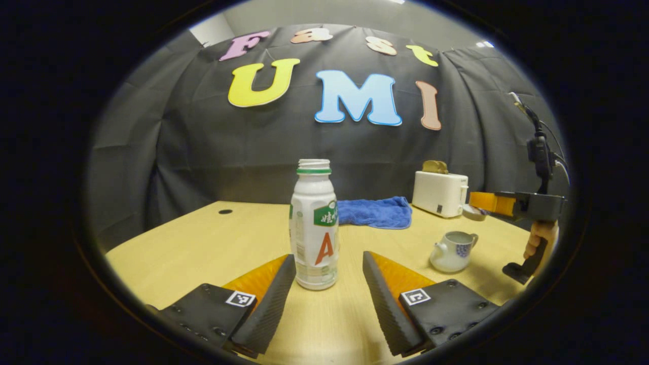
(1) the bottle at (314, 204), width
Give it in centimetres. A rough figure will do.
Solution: That'd be about 6 cm.
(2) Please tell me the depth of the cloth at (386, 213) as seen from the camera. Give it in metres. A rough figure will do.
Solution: Estimated at 0.50 m.
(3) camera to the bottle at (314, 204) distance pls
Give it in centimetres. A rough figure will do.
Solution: About 18 cm from the camera.
